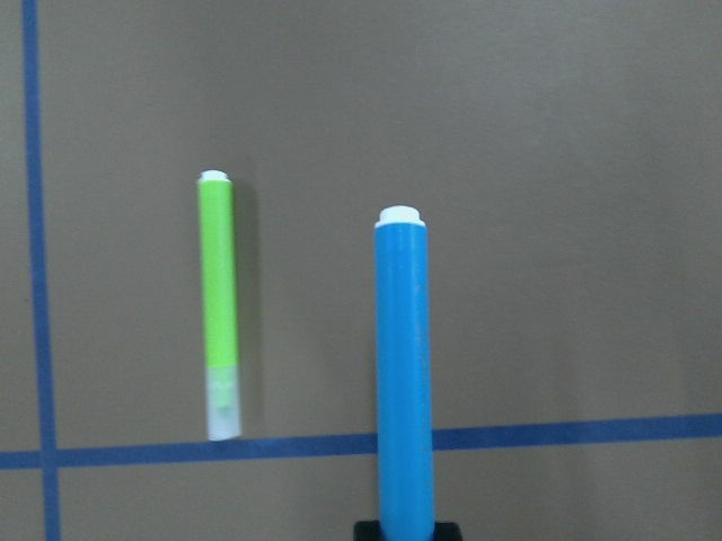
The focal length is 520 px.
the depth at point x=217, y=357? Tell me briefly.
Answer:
Around 24.7 cm.
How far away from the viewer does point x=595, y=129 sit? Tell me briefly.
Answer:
23.4 cm or so.
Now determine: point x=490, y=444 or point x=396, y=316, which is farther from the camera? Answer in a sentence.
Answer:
It would be point x=490, y=444.
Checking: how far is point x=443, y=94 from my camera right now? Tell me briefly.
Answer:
Roughly 24.7 cm.
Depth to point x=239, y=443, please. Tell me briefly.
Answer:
25.9 cm from the camera.
